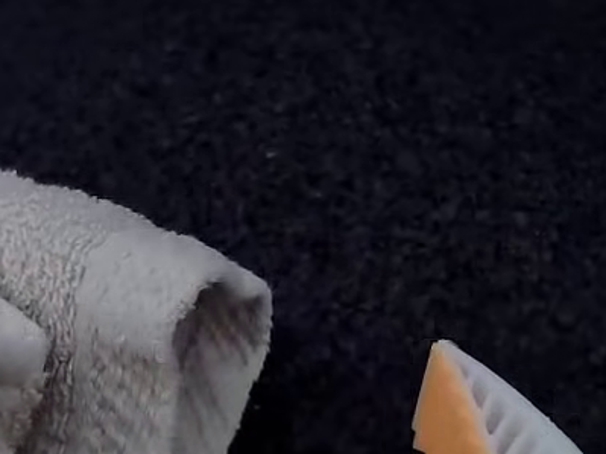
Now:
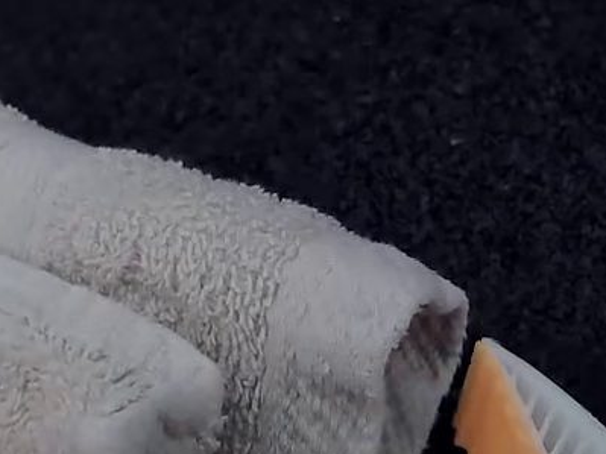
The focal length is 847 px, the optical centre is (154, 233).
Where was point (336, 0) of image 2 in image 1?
[170, 32]
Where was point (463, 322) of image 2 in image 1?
[268, 311]
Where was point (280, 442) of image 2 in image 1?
[91, 411]
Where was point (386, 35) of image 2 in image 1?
[213, 61]
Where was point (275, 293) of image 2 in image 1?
[82, 276]
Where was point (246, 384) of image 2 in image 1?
[62, 360]
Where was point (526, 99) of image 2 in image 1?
[342, 114]
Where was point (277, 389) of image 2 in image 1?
[85, 362]
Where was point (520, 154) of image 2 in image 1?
[333, 163]
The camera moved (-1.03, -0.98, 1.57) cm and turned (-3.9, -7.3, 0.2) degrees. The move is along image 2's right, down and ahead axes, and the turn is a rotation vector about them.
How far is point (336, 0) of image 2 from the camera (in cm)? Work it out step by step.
In image 1: (170, 32)
Lens distortion: too large to triangulate
Depth ≈ 15.7 cm
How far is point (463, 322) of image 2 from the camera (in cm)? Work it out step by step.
In image 1: (268, 311)
Lens distortion: too large to triangulate
Depth ≈ 11.6 cm
